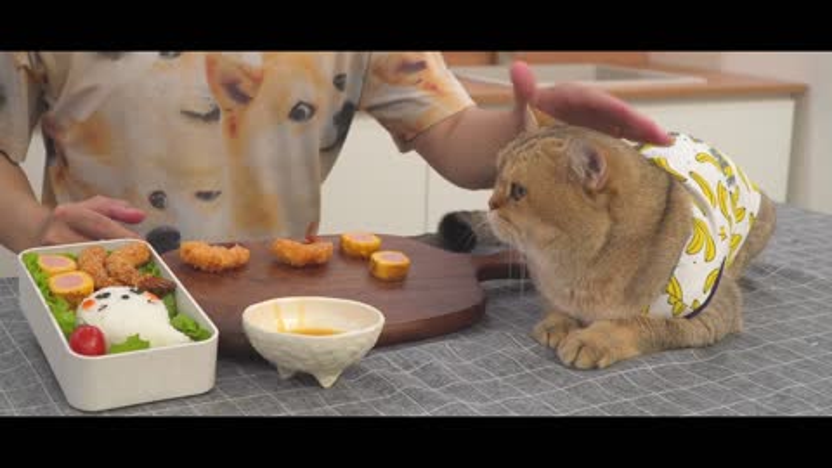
Question: Does the white bento box located at column 120, row 366 or the wooden cutting board located at column 351, row 278 sit farther from the camera? Return JSON.
Answer: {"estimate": "wooden cutting board"}

Question: The white bento box located at column 120, row 366 width in mm? Return JSON.
Answer: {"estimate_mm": 127}

Question: Tell me how long the white ceramic bowl located at column 312, row 349 is, end to end. (in mm) Return JSON.
Answer: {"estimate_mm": 104}

